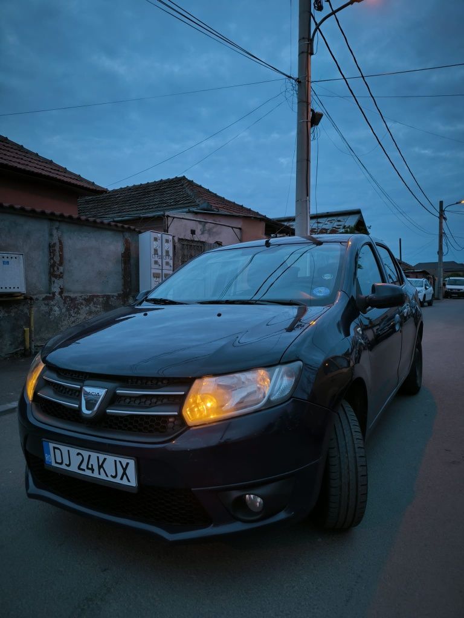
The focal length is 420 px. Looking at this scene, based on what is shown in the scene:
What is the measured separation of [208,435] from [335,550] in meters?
0.89

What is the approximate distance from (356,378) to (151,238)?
7.73 meters

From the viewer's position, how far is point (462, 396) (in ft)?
14.2

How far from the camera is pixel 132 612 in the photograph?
60.1 inches

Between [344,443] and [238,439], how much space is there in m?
0.59

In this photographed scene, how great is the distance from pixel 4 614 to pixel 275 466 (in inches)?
44.1

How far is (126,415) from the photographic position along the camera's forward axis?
5.17ft

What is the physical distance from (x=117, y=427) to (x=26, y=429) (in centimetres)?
53

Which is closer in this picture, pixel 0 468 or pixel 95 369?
pixel 95 369

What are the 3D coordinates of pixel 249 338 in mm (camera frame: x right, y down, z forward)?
(72, 123, 1777)

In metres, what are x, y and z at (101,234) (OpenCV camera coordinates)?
(-2.56, -1.46, 8.26)

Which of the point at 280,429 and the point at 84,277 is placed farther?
the point at 84,277

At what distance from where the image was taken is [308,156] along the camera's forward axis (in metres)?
8.52

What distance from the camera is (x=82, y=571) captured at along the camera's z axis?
5.72ft

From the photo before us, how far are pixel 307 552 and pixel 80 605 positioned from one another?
93 centimetres

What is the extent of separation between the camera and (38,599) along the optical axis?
1600 mm

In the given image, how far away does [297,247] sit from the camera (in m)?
3.00

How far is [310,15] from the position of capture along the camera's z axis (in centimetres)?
870

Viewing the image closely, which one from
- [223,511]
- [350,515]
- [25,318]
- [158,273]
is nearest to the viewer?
[223,511]

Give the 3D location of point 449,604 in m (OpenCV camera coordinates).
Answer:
(0.80, 1.09, 1.55)

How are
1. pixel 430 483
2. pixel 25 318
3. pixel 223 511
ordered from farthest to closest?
pixel 25 318, pixel 430 483, pixel 223 511

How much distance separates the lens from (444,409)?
12.8 feet
